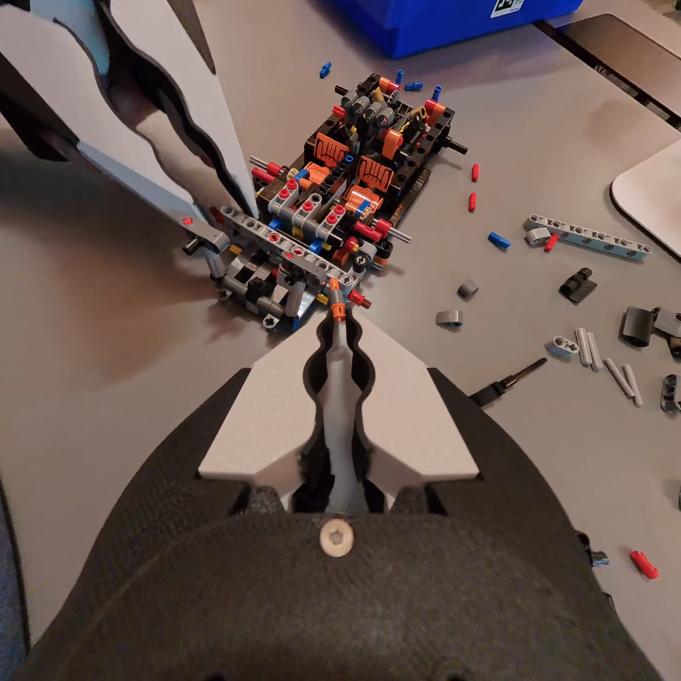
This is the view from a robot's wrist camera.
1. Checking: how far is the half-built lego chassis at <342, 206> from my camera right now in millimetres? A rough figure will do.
178
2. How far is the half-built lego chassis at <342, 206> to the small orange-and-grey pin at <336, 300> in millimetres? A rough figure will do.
72
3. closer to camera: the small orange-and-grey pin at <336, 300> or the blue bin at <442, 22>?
small orange-and-grey pin
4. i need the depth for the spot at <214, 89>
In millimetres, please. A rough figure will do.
139
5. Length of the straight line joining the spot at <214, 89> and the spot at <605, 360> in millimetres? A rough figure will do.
263
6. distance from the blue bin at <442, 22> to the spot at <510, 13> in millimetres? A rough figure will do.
96
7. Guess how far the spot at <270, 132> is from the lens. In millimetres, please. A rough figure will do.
235
